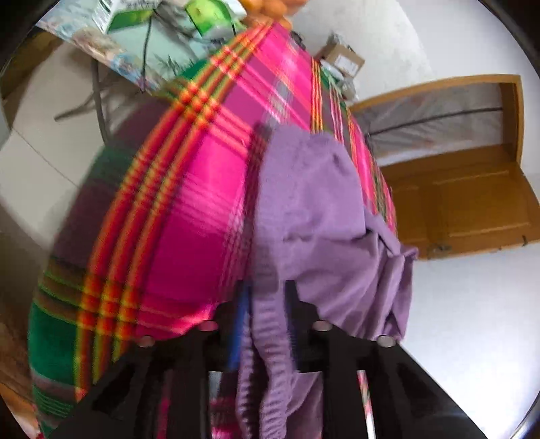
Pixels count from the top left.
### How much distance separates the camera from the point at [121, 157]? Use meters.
0.08

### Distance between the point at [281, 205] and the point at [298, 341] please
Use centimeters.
10

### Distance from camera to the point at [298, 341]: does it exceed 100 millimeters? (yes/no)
No

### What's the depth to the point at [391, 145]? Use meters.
1.58

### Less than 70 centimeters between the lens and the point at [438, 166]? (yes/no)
No

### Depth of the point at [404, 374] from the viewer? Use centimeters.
5

